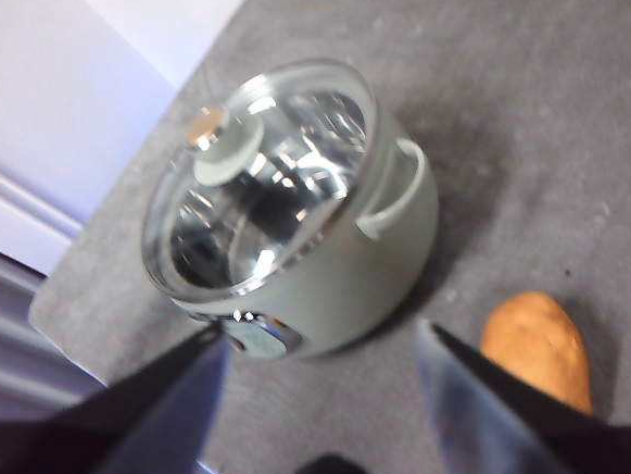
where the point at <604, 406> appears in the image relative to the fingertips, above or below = below
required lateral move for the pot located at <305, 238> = left
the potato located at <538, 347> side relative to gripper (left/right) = right
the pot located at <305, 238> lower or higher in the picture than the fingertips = higher
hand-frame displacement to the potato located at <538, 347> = right: 0.128 m, down: 0.096 m, forward: 0.134 m
